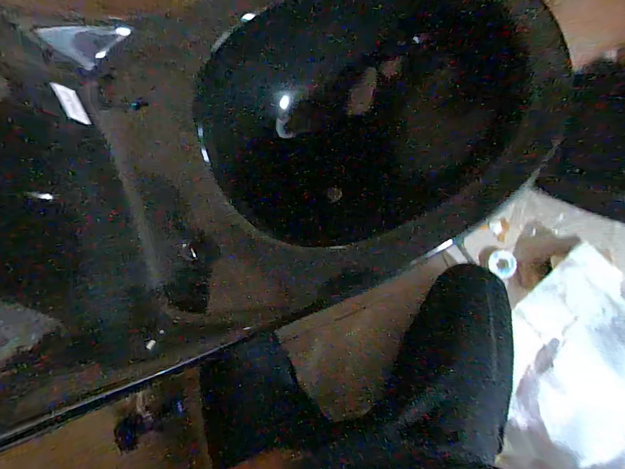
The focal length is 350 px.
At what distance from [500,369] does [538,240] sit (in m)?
0.273

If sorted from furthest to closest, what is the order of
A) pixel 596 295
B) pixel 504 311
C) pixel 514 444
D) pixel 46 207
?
pixel 514 444, pixel 596 295, pixel 504 311, pixel 46 207

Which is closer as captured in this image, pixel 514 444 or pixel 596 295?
pixel 596 295

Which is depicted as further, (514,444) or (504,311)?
(514,444)

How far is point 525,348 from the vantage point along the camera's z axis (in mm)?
714

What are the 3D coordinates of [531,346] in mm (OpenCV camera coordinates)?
(438, 223, 697)

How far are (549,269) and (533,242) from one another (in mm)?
55

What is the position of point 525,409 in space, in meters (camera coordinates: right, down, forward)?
(0.426, 0.351, 0.701)

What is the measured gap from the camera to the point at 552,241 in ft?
2.097

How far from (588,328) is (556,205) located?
0.866 feet

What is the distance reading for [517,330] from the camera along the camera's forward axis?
2.328 feet

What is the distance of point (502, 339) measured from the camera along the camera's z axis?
1.784 ft

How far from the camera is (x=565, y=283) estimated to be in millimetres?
654

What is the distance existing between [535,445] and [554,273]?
353 millimetres

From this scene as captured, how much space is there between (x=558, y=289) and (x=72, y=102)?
81.0 centimetres

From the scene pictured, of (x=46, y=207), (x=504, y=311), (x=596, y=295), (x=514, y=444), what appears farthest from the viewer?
(x=514, y=444)

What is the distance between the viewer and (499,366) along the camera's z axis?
537 millimetres

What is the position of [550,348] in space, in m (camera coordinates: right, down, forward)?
(0.439, 0.210, 0.645)

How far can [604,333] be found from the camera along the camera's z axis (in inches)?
27.53

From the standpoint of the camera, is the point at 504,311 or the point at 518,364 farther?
the point at 518,364

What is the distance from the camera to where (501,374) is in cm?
53.5

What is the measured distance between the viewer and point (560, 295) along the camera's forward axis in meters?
0.677

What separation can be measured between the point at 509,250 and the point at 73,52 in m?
0.726
